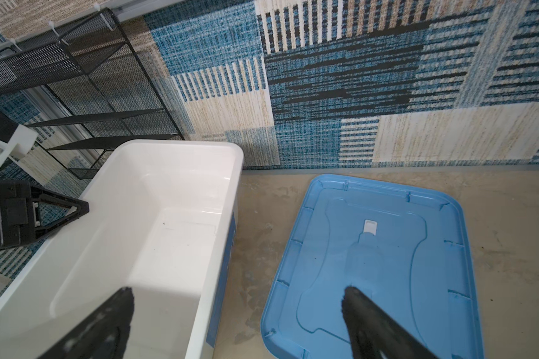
Q: Hey, the gripper's getting a bit close to the white tub at pixel x=147, y=241 — which way should it scoot sideways to back off?
A: right
Q: Should the gripper translate right or left in the image frame to increase separation from the blue lid?
A: left
